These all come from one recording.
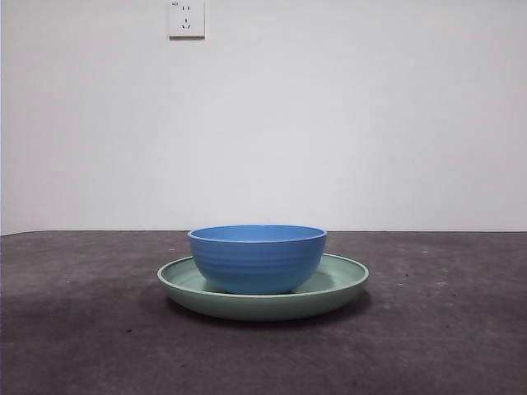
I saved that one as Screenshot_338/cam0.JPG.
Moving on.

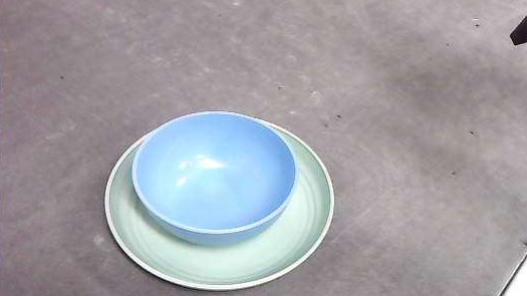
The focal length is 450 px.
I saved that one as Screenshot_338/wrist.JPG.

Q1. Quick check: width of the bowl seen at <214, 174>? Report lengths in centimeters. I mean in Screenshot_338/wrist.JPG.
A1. 13.6

